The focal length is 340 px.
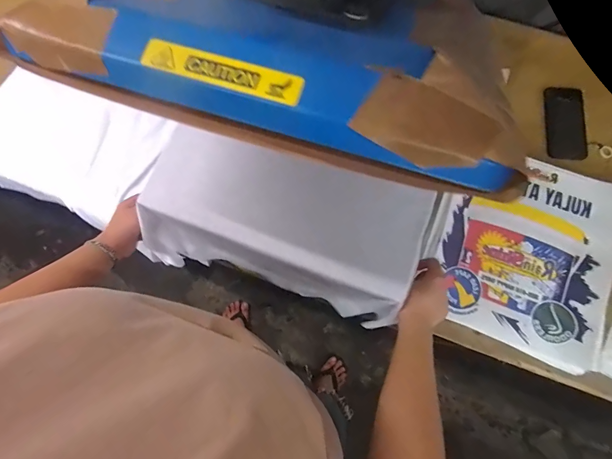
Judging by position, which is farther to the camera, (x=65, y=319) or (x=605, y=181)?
(x=605, y=181)

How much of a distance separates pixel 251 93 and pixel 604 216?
29.03 inches

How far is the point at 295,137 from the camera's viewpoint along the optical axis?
229 millimetres

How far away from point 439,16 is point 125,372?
488 millimetres

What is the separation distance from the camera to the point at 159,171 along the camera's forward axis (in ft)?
1.733

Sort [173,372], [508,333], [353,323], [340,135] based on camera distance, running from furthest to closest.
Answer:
1. [353,323]
2. [508,333]
3. [173,372]
4. [340,135]

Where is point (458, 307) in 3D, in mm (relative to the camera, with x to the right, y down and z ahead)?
(277, 143, 616)

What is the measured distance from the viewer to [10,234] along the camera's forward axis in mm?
1839

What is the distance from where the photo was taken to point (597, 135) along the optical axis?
0.701 meters

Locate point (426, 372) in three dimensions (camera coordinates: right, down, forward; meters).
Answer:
(0.149, 0.177, 0.417)

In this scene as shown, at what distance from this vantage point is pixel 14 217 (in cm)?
185.0

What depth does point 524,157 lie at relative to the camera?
0.672 metres

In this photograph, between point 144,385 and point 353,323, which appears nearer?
point 144,385

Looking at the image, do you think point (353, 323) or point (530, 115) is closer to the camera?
point (530, 115)

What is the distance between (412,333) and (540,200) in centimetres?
41.5

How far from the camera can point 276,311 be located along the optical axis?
140.8 centimetres

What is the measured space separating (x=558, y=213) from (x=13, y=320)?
81.4 centimetres

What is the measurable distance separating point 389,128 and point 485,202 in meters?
0.542

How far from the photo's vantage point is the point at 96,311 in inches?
10.94

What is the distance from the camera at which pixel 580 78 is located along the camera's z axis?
2.390 feet

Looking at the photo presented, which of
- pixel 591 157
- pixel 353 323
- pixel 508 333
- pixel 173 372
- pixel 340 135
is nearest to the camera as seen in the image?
pixel 340 135

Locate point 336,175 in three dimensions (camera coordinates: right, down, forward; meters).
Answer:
(0.048, -0.085, 0.532)

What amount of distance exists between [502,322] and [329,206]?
0.381 m
